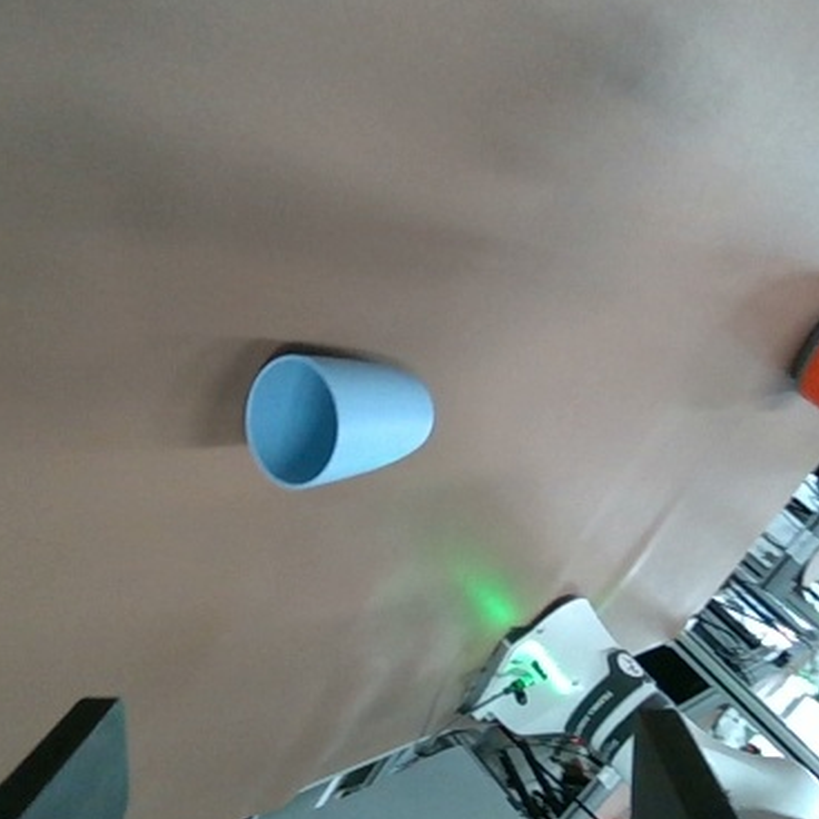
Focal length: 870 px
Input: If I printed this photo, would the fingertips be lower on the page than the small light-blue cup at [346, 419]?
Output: yes
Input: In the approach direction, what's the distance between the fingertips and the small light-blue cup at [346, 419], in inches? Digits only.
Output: 13.6
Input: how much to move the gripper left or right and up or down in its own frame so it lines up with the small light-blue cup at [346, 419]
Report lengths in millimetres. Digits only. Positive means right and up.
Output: (-42, 37)
